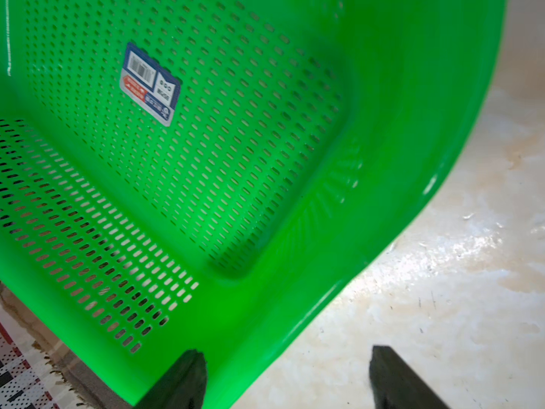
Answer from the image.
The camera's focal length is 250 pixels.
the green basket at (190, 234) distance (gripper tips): 15.4 centimetres.
